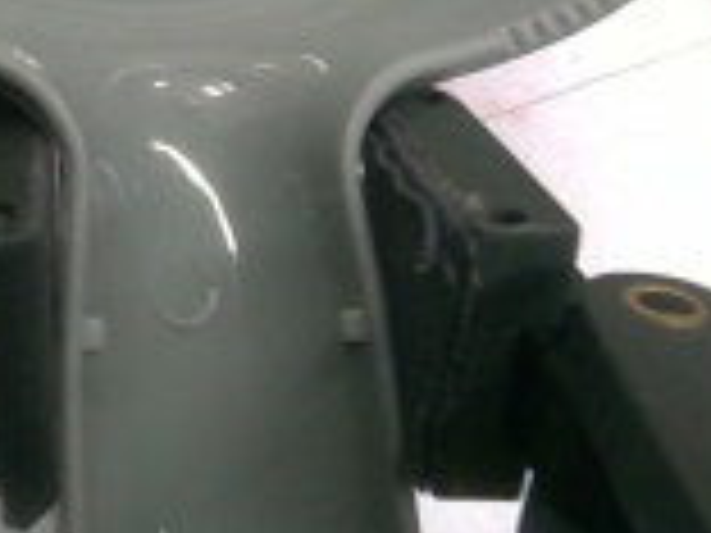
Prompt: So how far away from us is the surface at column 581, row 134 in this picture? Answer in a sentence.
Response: Relative to the camera, the surface at column 581, row 134 sits at a depth of 21.1 centimeters.

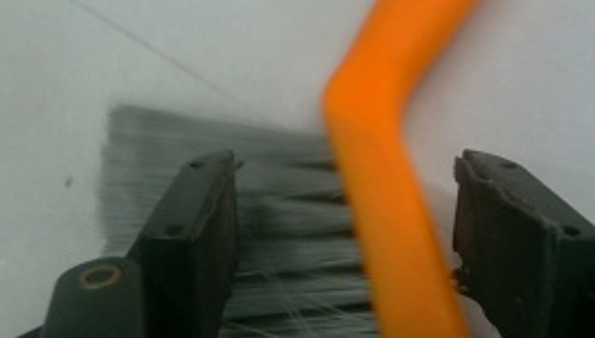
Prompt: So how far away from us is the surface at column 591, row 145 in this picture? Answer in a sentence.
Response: Relative to the camera, the surface at column 591, row 145 sits at a depth of 11.4 centimeters.

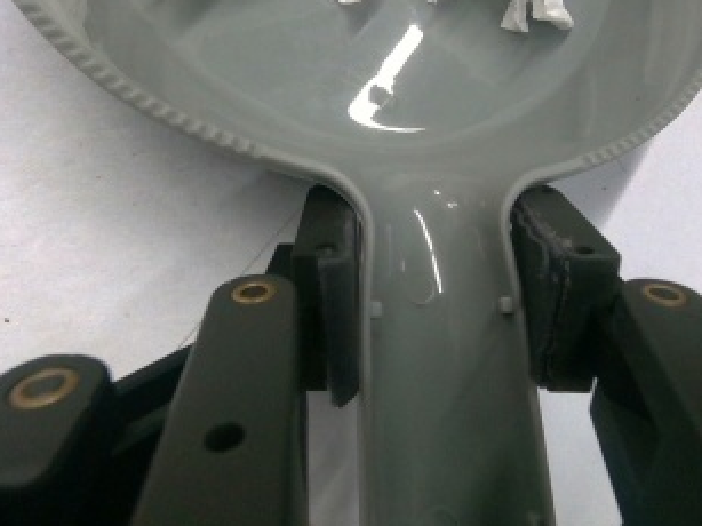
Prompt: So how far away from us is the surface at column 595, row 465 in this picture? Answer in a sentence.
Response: Relative to the camera, the surface at column 595, row 465 sits at a depth of 11.1 centimeters.

